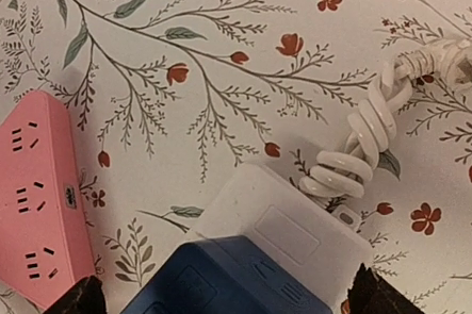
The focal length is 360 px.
If you extend the line from the plug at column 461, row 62 through the white power strip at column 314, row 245 beyond the white power strip, does it keep heading right or left horizontally? Answer: left
If a finger tracing straight across the picture must touch the plug before the white power strip, does it start from the left or right? Answer: right
If fog creeps into the image from the bottom edge, which of the white power strip or the plug is swallowed first? Answer: the white power strip
